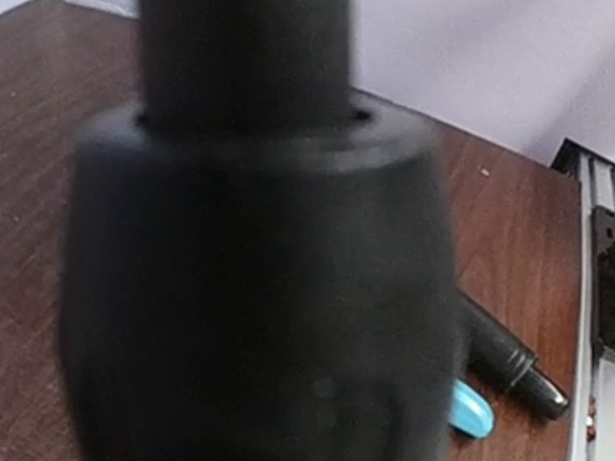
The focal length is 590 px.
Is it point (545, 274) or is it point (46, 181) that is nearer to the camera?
point (46, 181)

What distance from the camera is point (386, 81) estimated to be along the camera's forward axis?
2.199 ft

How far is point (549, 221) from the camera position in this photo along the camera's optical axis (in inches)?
20.31

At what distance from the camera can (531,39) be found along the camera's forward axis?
0.58 metres

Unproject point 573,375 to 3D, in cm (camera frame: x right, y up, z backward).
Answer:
(19.1, -9.9, -38.1)

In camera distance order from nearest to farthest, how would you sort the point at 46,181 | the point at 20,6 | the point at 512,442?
the point at 512,442 → the point at 46,181 → the point at 20,6

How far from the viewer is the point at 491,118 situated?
0.65 meters

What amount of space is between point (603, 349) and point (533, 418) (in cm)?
9.6

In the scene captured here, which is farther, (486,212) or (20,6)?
(20,6)

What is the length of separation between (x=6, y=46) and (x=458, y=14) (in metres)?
0.49

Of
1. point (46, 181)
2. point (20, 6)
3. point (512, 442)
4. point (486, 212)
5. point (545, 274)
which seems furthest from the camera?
point (20, 6)

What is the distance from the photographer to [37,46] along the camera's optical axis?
586 millimetres

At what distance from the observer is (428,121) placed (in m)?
0.62

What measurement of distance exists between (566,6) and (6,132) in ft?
1.83

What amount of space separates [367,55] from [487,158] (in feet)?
0.62

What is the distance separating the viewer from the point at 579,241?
505mm

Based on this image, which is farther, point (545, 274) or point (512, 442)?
point (545, 274)

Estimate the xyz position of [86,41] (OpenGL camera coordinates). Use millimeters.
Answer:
(-243, 217, -609)

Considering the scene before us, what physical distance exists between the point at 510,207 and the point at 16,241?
41.3cm

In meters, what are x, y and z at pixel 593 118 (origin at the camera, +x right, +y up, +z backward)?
(0.321, 0.130, -0.606)

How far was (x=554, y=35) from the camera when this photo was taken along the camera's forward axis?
0.57 meters

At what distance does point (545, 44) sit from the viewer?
1.910ft

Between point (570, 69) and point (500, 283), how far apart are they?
0.30 meters
